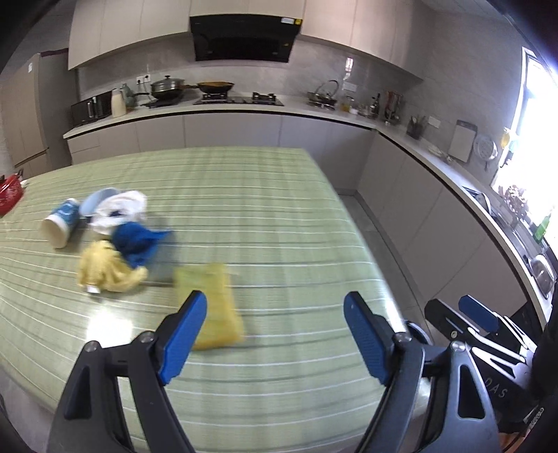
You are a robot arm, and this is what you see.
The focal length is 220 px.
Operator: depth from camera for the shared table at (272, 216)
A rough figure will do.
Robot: ~36 cm
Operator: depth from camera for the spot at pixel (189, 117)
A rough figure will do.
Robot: ~134 cm
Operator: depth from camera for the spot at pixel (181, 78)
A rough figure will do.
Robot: ~148 cm
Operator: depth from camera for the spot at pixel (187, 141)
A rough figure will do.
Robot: ~148 cm
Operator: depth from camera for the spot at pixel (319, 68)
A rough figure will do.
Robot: ~155 cm
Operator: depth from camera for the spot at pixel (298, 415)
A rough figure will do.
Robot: ~15 cm
